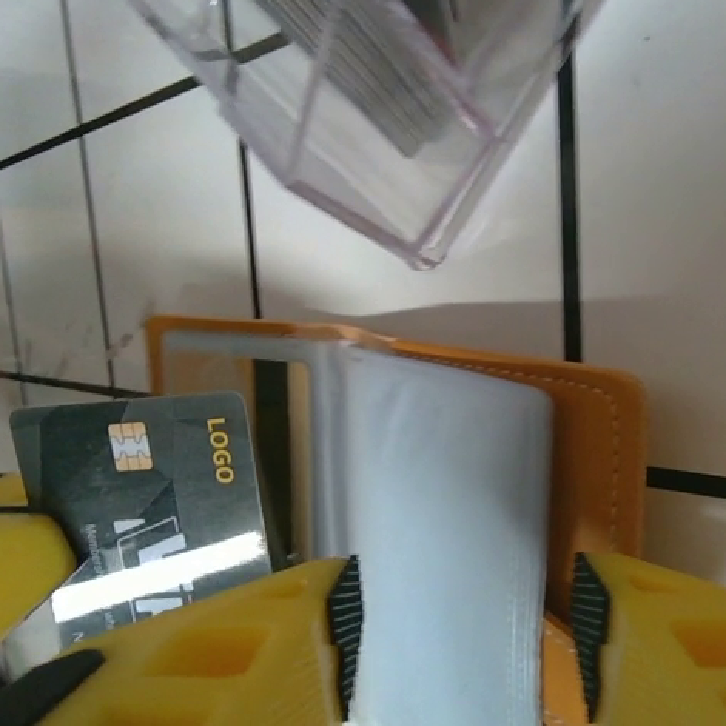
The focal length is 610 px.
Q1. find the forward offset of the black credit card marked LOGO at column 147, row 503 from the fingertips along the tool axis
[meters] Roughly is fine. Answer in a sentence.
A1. Depth-wise, along the approach, the black credit card marked LOGO at column 147, row 503 lies in front of the fingers by 0.04 m.

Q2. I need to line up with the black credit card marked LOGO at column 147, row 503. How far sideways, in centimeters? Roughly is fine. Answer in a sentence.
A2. Seen from the wrist camera, the black credit card marked LOGO at column 147, row 503 is offset from the fingertips by 7 cm to the left.

